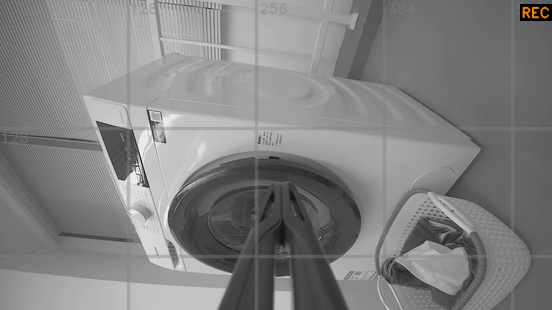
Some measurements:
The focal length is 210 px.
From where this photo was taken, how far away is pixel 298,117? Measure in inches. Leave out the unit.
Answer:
16.4
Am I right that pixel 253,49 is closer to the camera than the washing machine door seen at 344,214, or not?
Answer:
no
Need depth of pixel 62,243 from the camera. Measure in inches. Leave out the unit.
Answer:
69.9
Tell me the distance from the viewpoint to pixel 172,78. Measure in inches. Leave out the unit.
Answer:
19.8
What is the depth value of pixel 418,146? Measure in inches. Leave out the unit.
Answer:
16.0
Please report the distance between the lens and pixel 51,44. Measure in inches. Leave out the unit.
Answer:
39.6
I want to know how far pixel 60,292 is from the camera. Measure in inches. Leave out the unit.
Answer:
58.2
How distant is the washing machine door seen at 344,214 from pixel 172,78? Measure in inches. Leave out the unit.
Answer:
19.9
